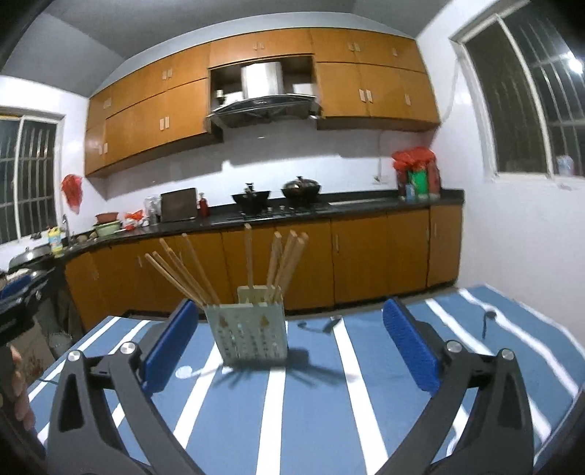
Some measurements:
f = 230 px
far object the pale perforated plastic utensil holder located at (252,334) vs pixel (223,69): Pixel (223,69)
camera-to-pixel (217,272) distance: 1.6 m
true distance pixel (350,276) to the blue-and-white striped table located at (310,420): 1.4 m
